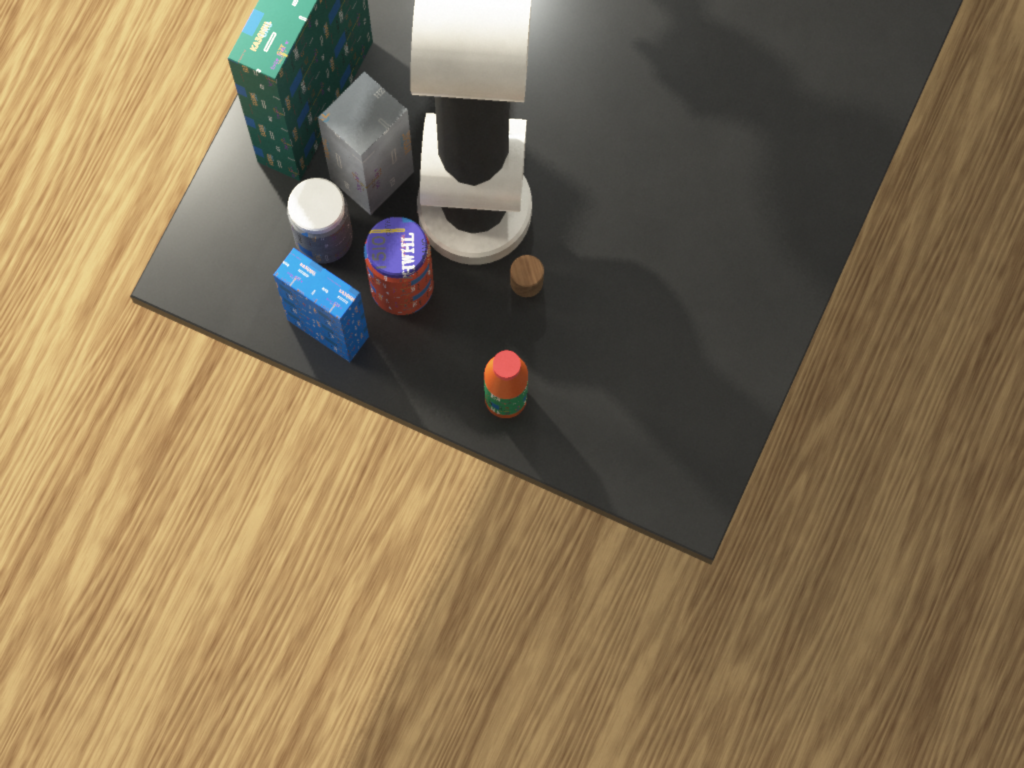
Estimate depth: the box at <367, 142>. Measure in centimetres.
~245cm.
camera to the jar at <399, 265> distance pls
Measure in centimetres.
~247cm.
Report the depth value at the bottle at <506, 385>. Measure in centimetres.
~246cm.
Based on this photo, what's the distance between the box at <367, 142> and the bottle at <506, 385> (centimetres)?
~30cm.
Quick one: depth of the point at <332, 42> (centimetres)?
~251cm.
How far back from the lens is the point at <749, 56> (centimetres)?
~269cm.
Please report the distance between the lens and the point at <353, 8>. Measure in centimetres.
~253cm.
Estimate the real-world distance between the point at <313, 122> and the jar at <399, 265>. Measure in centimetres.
~23cm.
